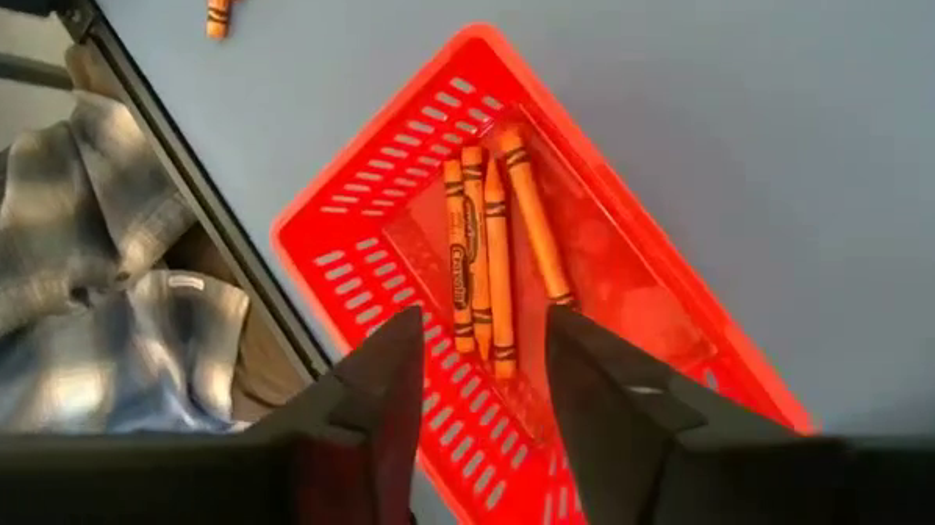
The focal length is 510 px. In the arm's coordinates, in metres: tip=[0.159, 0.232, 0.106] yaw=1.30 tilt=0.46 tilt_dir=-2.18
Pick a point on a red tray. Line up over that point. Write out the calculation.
Red tray: pixel (411, 166)
Where the gripper would land: (577, 240)
Offset right in the picture: about -0.059 m
Offset up in the picture: about 0.028 m
Picture right, in the arm's axes = (cos(yaw), sin(yaw)) = (cos(1.30), sin(1.30)) = (0.267, 0.964)
Picture up, in the arm's axes = (-sin(yaw), cos(yaw)) = (-0.964, 0.267)
Move = offset right * picture right + offset up * picture up = -0.059 * (0.267, 0.964) + 0.028 * (-0.964, 0.267) = (-0.043, -0.049) m
New position = tip + move = (0.159, 0.232) + (-0.043, -0.049) = (0.116, 0.183) m
Distance to move = sqrt((-0.043)^2 + (-0.049)^2) = 0.065 m
Lined up before moving (within 0.02 m)? 0.065 >= 0.02, so no
